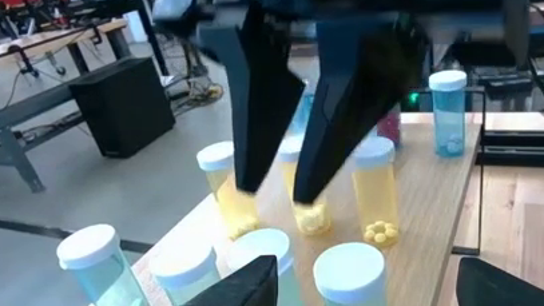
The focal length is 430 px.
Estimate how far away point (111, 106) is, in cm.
286.3
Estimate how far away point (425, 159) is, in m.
0.337
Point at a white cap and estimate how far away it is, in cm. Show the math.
Location: (350, 263)
Opposite edges: (314, 279), (384, 267)
Apparent size = √((384 - 314)² + (279 - 267)²) = 71 px
Real size ≈ 2.5 cm
Depth = focal length · real size / apparent size = 430 · 2.5 / 71 = 15.1 cm
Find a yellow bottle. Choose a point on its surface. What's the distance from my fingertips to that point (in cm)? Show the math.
Where the fingertips would meet: pixel (377, 278), depth ≈ 11.0 cm
Yellow bottle: pixel (374, 181), depth ≈ 24.0 cm
Forward = object depth - fingertip depth = 24.0 - 11.0 = 13.0 cm
Right of the fingertips ≈ 1.1 cm
Down from the fingertips ≈ -3.1 cm
Straight-line distance = √(forward² + right² + down²) = √(13.0² + 1.1² + (-3.1)²) = 13.4 cm
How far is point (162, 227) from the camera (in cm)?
211.8
